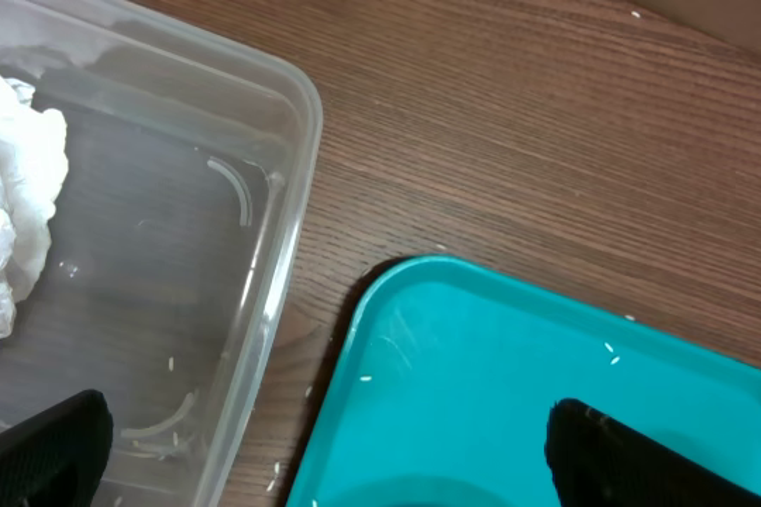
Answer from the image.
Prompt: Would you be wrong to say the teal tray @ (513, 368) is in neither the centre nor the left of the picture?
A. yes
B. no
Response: B. no

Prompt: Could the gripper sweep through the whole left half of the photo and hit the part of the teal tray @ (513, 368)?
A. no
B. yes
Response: A. no

